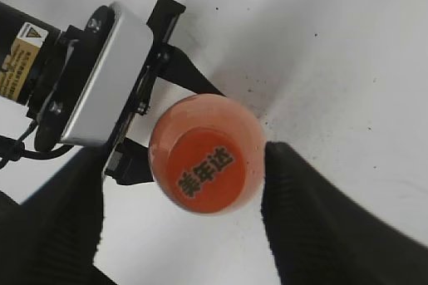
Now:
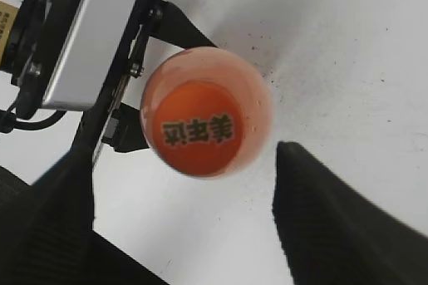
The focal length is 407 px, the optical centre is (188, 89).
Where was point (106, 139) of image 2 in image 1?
[109, 171]
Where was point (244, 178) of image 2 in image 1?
[236, 214]
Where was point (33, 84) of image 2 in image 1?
[54, 120]
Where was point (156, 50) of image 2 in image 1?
[160, 88]
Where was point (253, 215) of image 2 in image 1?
[243, 252]
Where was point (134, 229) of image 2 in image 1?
[126, 261]
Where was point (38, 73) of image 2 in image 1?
[59, 111]
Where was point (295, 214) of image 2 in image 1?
on the gripper
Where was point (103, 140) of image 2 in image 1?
[106, 172]
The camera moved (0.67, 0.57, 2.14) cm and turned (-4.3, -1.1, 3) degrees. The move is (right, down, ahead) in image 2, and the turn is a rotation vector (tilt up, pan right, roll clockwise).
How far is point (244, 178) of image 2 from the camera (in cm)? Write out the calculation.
Match in image 1: (236, 214)
Lens distortion: small
Without the rotation = (236, 214) rotated by (4.3, 1.1, -3) degrees = (249, 179)
Disparity in x = 249 - 244 = 5 px, too small to triangulate
Depth ~ 36.5 cm
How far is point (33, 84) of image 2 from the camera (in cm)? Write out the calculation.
Match in image 1: (54, 120)
Lens distortion: small
Without the rotation = (54, 120) rotated by (4.3, 1.1, -3) degrees = (64, 96)
Disparity in x = 64 - 33 = 31 px
Pixels from centre = 64 - 188 = -124 px
Depth = (focal length * move right - pixels from centre * move ahead) / disparity = (407 * 0.67 - (-124) * 2.14) / 31 = (272.69 - (-265.36)) / 31 = 538.05 / 31 = 17.4 cm
